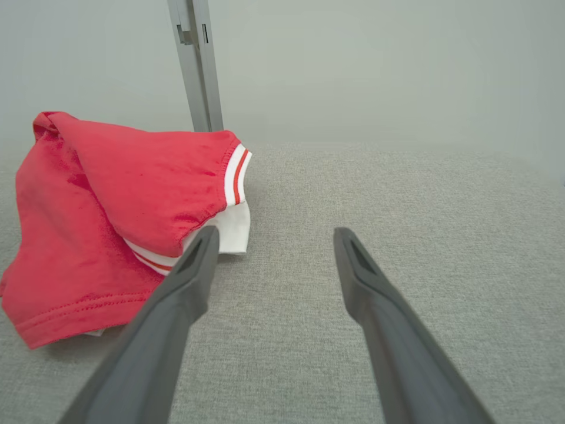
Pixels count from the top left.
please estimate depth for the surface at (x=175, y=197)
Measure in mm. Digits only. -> 189
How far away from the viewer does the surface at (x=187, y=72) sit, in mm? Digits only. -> 644
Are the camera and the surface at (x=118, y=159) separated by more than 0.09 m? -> yes
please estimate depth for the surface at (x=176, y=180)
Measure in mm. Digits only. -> 202
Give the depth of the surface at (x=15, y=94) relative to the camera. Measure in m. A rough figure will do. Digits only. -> 0.66
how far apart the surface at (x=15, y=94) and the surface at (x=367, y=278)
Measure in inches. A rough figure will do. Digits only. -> 37
